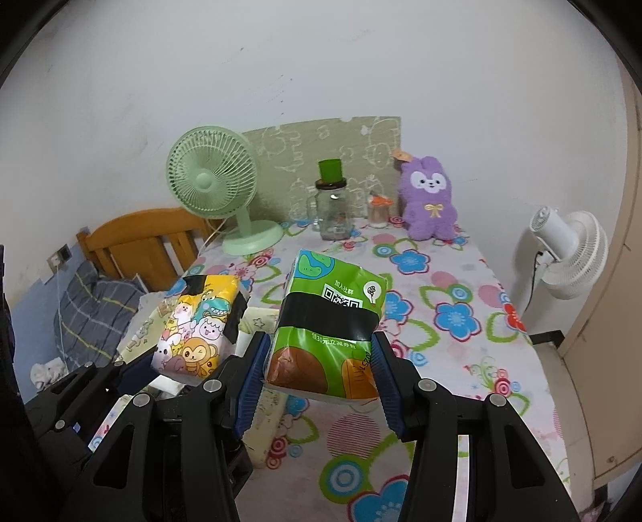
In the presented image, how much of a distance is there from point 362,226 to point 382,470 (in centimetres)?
55.4

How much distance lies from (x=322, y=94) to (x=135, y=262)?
3.211 ft

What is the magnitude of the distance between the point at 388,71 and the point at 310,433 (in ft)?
2.404

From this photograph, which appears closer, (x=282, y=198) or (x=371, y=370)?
(x=371, y=370)

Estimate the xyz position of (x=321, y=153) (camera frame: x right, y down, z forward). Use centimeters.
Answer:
(0.7, -32.1, 60.0)

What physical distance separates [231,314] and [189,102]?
0.729m

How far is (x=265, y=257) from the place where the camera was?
56.3 cm

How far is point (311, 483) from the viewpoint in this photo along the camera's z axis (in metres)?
0.186

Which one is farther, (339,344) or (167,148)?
(167,148)

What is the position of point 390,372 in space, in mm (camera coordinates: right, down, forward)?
(27, 36, 84)

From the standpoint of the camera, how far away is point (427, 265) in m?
0.459

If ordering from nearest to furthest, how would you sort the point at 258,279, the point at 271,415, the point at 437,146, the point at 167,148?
the point at 271,415, the point at 258,279, the point at 437,146, the point at 167,148

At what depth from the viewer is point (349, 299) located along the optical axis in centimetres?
12.2

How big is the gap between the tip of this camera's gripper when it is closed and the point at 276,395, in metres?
0.145

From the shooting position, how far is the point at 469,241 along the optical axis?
0.516 meters

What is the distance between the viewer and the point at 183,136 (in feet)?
1.284

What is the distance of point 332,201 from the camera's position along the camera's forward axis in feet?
1.738

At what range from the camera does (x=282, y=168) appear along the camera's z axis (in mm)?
636

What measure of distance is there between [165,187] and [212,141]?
1.433ft

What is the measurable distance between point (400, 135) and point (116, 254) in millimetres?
1233

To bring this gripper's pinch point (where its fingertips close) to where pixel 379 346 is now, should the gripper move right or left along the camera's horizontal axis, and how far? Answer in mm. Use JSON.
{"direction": "right", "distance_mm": 25}

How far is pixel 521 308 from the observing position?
631mm

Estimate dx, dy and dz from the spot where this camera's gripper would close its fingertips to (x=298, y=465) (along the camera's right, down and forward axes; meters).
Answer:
(-0.023, 0.165, 0.075)

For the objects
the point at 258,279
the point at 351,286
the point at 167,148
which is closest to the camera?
the point at 351,286

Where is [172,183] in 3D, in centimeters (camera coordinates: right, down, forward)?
(-33.0, -20.6, 45.9)

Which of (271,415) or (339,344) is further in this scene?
(271,415)

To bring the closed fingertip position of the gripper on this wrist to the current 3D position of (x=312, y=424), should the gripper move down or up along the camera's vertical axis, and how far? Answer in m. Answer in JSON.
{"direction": "down", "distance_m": 0.133}
